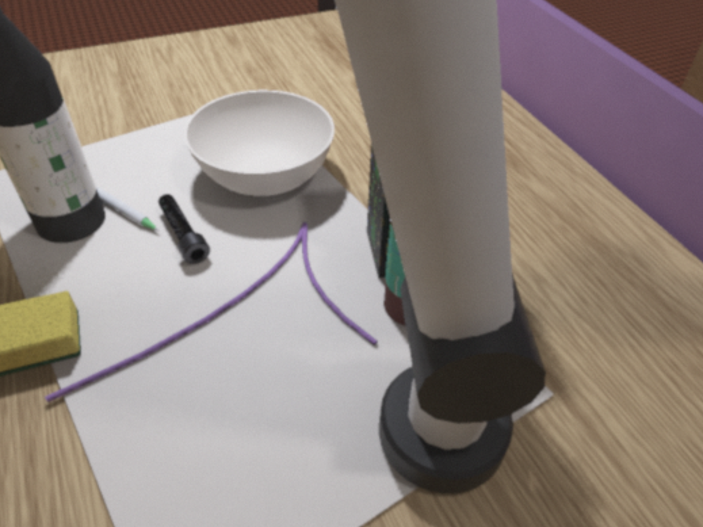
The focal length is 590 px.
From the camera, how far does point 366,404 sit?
1.769ft

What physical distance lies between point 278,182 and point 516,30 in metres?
0.467

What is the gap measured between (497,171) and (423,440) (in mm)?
266

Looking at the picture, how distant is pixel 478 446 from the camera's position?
474 mm

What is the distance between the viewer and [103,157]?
0.791 m

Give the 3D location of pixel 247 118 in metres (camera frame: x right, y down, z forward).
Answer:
(-0.137, -0.191, 0.795)

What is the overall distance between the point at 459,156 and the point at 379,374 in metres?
0.332

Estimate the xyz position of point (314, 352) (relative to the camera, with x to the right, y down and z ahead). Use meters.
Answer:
(-0.035, 0.087, 0.578)

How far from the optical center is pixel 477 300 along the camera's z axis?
341 mm

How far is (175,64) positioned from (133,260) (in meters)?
0.449

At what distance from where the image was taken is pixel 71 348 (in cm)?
56.0

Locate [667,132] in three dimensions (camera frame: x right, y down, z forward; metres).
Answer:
(0.371, -0.154, 0.688)

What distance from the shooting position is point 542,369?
37.1 centimetres

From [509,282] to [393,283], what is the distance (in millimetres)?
221

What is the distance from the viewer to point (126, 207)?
70.4 cm

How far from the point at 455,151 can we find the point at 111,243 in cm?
52.2

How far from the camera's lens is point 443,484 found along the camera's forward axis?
465mm

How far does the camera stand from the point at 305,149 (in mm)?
784
